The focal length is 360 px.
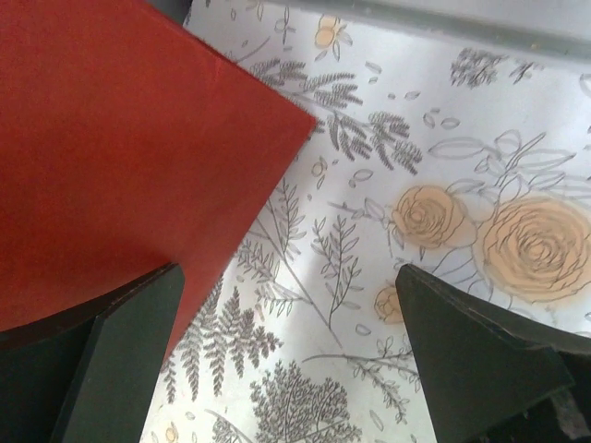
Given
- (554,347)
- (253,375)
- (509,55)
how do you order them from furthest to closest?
(253,375), (509,55), (554,347)

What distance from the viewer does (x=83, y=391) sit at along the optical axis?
81 millimetres

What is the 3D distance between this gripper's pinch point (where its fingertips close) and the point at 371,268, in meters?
0.04

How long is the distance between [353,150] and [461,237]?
0.06 m

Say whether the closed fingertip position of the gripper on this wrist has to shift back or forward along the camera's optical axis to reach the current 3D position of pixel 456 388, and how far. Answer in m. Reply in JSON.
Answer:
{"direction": "back", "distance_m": 0.052}

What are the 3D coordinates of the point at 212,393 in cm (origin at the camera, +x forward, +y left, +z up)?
(20.0, 4.8, -9.4)

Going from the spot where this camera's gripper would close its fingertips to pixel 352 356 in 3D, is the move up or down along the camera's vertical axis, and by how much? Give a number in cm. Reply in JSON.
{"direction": "down", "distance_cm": 4.1}

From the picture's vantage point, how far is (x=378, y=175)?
16.3cm

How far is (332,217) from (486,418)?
0.348ft

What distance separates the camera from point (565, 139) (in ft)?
0.43

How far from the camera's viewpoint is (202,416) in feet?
0.67

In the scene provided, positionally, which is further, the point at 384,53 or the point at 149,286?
the point at 384,53

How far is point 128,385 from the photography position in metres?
0.10

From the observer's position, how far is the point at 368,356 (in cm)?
16.0

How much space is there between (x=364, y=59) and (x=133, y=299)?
144mm

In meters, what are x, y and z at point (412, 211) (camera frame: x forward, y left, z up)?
(0.155, -0.050, 0.006)

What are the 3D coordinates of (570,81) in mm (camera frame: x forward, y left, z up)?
(131, -101, 54)

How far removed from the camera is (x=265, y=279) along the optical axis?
188mm

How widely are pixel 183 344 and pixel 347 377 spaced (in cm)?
10.3

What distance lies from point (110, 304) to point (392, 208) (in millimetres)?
116

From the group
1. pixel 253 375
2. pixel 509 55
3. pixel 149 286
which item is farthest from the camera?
pixel 253 375

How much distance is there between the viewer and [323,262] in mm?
174

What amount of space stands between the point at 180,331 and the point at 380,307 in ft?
0.39

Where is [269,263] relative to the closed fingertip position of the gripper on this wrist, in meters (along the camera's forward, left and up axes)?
(0.039, 0.011, -0.001)

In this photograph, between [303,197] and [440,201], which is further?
[303,197]

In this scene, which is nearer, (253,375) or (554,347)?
(554,347)

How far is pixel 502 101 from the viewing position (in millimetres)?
141
